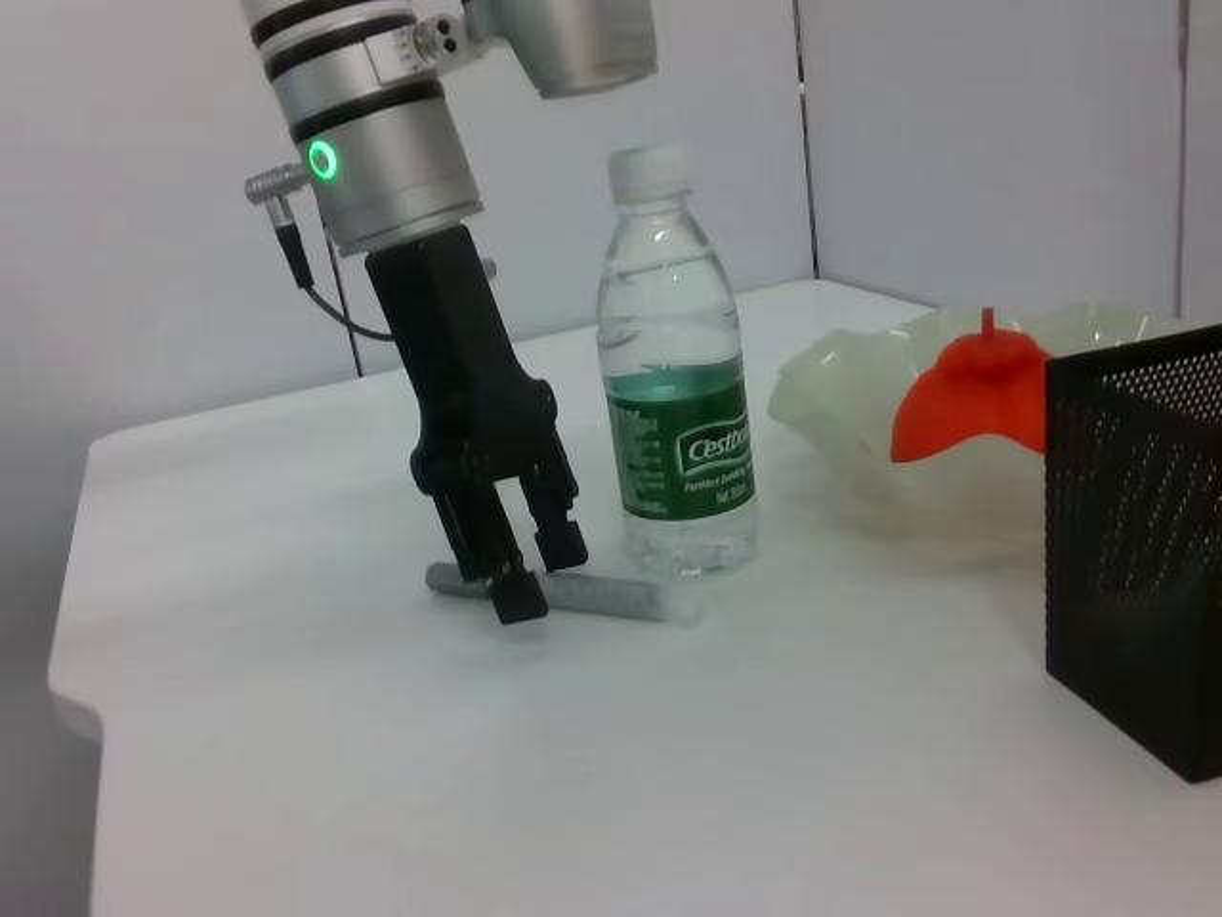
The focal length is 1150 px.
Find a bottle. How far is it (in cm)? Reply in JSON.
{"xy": [674, 373], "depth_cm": 46.4}
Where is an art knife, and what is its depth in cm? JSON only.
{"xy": [611, 595], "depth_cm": 46.7}
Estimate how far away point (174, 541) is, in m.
0.617
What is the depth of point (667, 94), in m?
0.918
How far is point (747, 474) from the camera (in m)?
0.494
